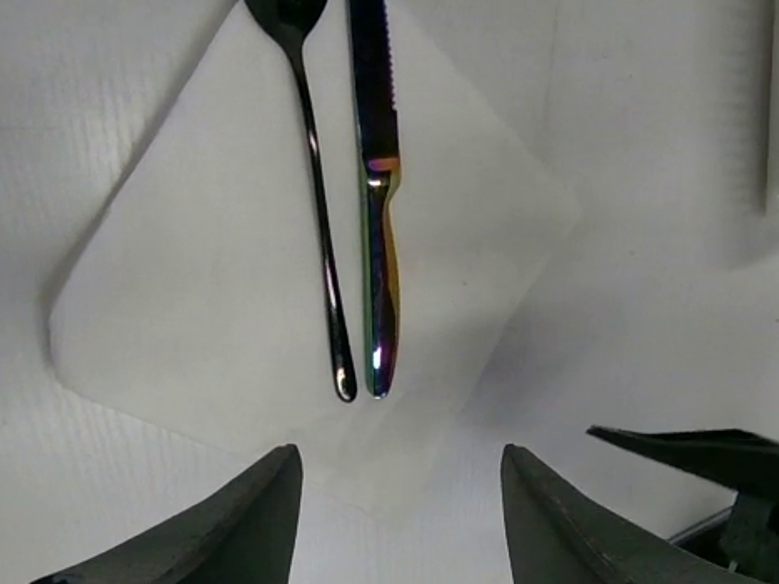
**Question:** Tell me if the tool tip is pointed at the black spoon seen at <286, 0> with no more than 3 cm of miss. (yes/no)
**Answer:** no

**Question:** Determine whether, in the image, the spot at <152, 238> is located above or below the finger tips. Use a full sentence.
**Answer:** In the image, the spot at <152, 238> is above the finger tips.

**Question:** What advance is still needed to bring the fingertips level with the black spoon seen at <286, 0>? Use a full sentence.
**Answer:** The gripper's remaining advance to be level with the black spoon seen at <286, 0> is 17.3 cm.

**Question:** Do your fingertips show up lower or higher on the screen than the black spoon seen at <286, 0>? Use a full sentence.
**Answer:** The fingertips are lower in the image.

